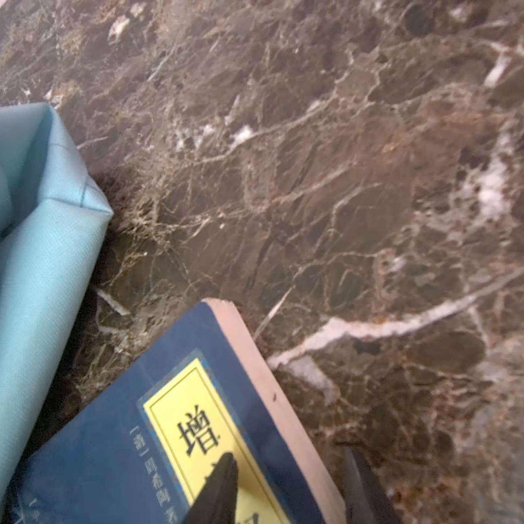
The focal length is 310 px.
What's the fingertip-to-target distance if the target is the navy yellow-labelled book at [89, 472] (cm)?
8.3 cm
